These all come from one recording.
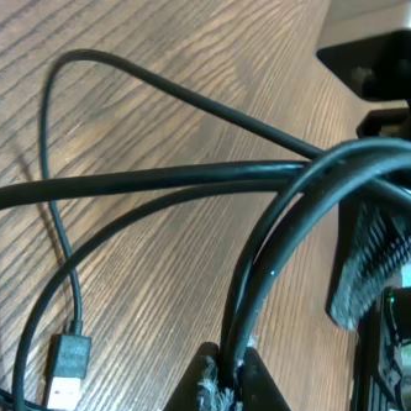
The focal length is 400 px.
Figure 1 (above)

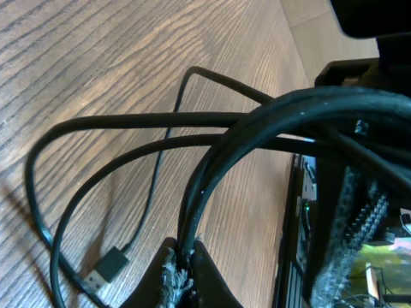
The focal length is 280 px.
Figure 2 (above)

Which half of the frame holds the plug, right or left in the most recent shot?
Left
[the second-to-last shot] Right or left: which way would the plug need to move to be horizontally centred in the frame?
Right
